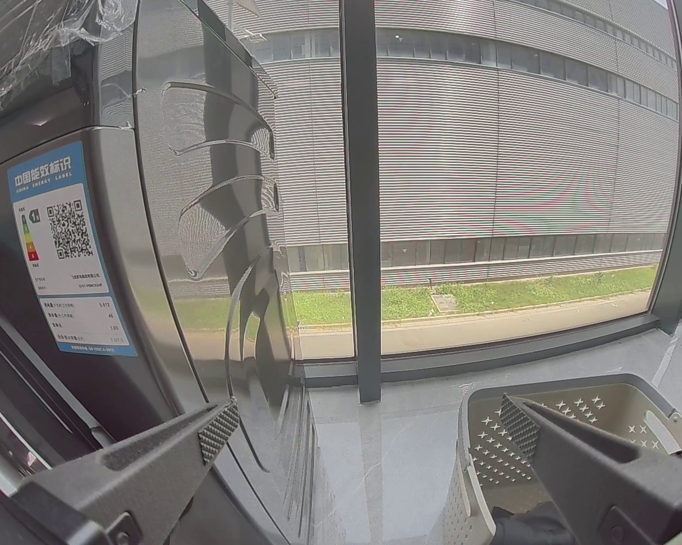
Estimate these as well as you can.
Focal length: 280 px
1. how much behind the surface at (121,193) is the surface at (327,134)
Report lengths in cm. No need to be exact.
Depth difference is 57 centimetres.
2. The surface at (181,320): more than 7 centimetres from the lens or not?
yes
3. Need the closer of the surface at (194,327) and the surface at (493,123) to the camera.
That would be the surface at (194,327).
